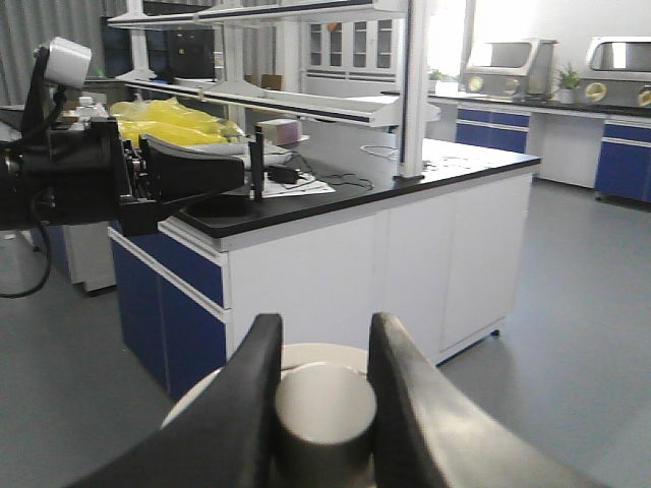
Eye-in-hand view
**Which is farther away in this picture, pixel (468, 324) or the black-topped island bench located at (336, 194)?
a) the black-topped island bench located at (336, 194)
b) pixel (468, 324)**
b)

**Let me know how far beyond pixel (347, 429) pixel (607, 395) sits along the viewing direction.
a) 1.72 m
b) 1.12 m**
a)

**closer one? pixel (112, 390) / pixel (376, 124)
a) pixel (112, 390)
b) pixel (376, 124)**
b)

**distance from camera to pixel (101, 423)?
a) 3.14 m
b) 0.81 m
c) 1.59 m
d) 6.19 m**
c)

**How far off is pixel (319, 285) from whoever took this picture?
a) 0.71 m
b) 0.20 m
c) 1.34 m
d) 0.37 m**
c)

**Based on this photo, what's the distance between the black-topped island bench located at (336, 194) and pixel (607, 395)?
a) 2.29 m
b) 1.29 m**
b)

